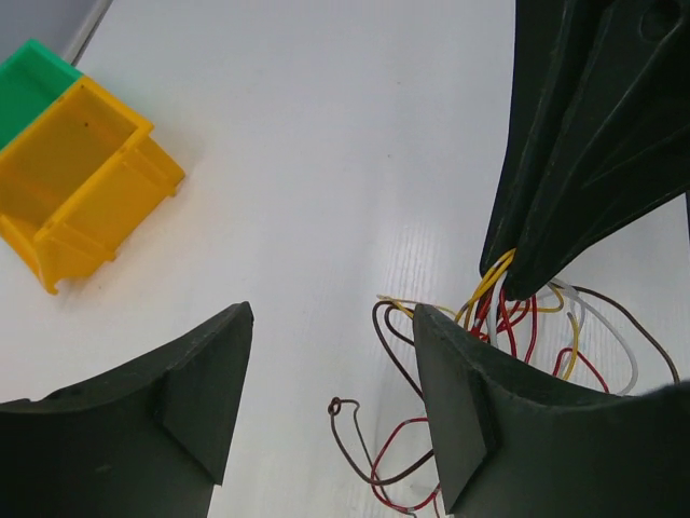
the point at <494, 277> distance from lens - 136 mm
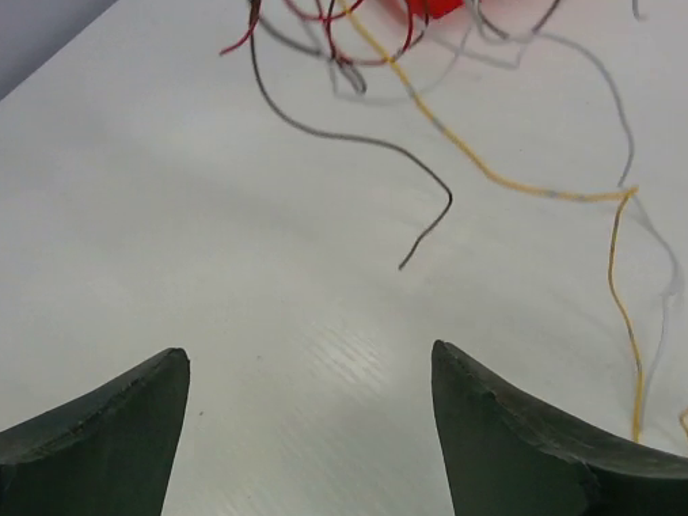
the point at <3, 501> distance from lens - 63 mm
